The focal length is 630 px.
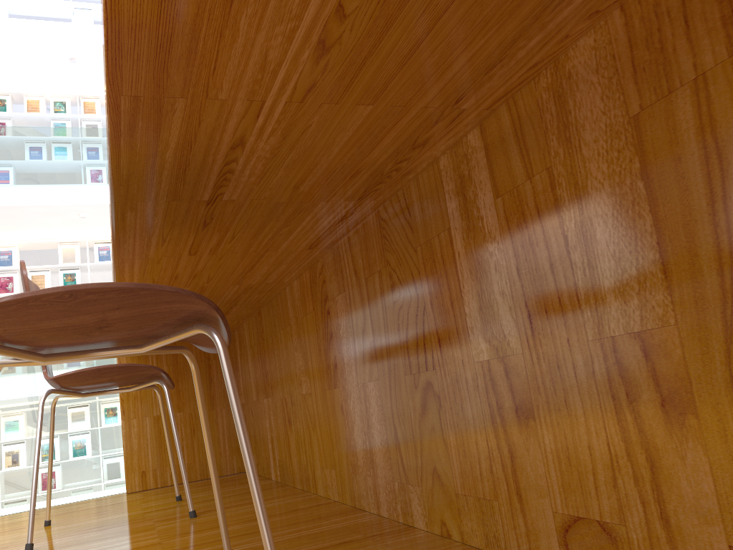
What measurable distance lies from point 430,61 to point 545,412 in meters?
0.41

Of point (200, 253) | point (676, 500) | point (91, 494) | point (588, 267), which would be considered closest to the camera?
point (676, 500)

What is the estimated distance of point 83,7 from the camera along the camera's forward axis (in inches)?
351

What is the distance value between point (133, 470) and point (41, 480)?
1.02ft

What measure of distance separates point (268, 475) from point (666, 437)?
179 centimetres

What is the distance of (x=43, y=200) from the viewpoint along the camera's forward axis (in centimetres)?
700

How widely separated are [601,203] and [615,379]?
0.18 m

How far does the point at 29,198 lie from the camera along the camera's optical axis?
6955mm

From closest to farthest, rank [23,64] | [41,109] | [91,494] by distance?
[91,494], [23,64], [41,109]

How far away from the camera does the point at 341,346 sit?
4.55 feet

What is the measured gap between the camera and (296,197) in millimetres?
1012

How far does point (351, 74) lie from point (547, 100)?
22cm

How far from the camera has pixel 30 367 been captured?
2351 millimetres

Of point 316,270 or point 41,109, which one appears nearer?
point 316,270

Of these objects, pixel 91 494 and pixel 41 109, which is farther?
pixel 41 109

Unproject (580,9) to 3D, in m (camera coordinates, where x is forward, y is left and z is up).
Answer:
(0.59, -0.20, 0.25)

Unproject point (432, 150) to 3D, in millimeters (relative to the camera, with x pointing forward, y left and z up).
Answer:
(894, -93, 176)

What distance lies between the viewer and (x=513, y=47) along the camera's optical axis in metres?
0.64

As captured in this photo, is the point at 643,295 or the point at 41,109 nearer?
the point at 643,295

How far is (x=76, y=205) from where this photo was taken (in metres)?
7.15

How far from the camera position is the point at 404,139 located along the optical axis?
0.84 m

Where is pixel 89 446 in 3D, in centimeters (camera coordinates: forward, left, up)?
(237, 104, -64)

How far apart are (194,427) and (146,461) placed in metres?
0.21
